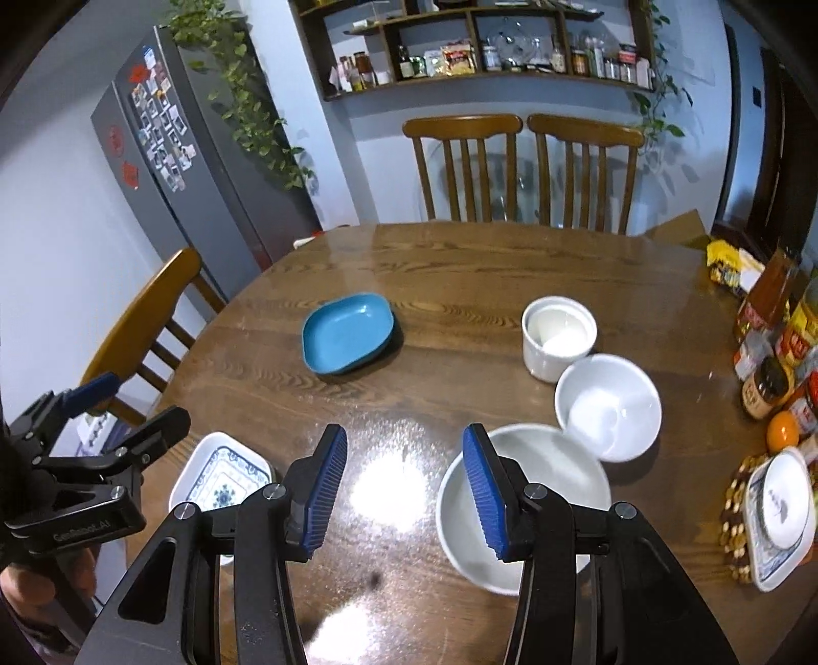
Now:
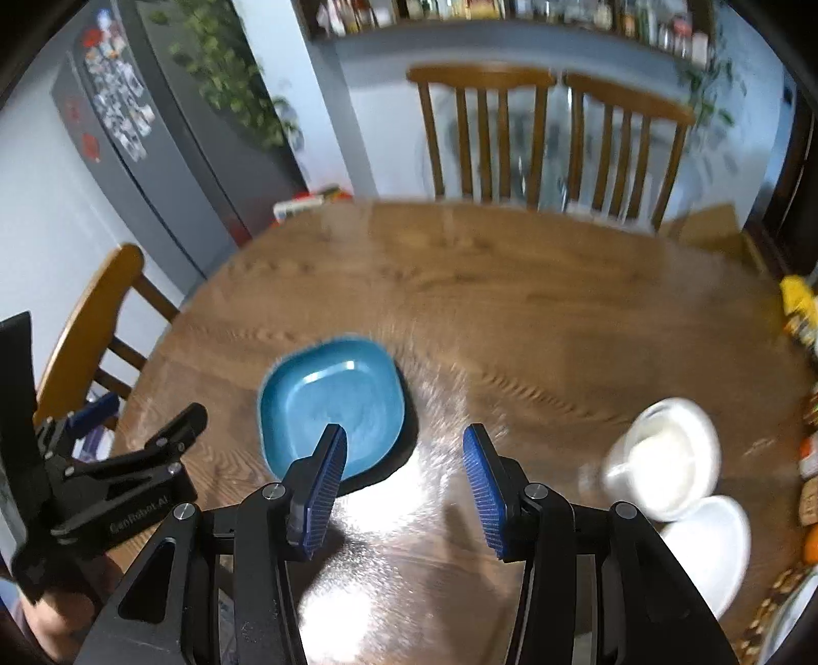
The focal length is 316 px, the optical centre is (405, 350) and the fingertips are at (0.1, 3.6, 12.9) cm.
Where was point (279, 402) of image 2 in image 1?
[314, 334]
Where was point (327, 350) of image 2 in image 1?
[346, 302]
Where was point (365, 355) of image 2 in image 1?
[372, 303]
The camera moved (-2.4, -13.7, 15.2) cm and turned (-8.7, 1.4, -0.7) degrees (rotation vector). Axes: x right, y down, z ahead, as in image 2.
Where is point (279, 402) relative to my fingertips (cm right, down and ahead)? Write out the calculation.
Same point in image 1: (314, 334)
Lens distortion: small
Corrected for the turn = (314, 334) rotated by (8.7, -1.4, 0.7) degrees = (304, 284)
Shift in y = 284 - 402 = -118 px
Pixels from centre = 284 - 350 = -66 px
Depth = (focal length · move down - pixels from centre · move ahead) / shift = (316 · (-13.7) - (-66) · 15.2) / (-118) = (-4329.2 - (-1003.2)) / (-118) = -3326 / (-118) = 28.2 cm
Right of the camera ≈ -12.1 cm
Down from the camera ≈ 4.9 cm
From the fingertips = (right, down, depth) - fingertips = (-12.1, 4.9, 28.2) - (0.1, 3.6, 12.9) = (-12.2, 1.3, 15.3) cm
Between the fingers? no
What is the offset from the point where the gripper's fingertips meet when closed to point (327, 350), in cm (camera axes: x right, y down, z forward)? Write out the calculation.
Same point in image 1: (346, 302)
Lens distortion: small
Corrected for the turn = (346, 302) rotated by (8.7, -1.4, 0.7) degrees = (337, 250)
Shift in y = 250 - 350 = -100 px
Pixels from centre = 250 - 350 = -100 px
Depth = (focal length · move down - pixels from centre · move ahead) / shift = (316 · (-13.7) - (-100) · 15.2) / (-100) = (-4329.2 - (-1520)) / (-100) = -2809.2 / (-100) = 28.1 cm
Right of the camera ≈ -7.1 cm
Down from the camera ≈ 0.0 cm
From the fingertips = (right, down, depth) - fingertips = (-7.1, 0.0, 28.1) - (0.1, 3.6, 12.9) = (-7.2, -3.6, 15.2) cm
Between the fingers? no
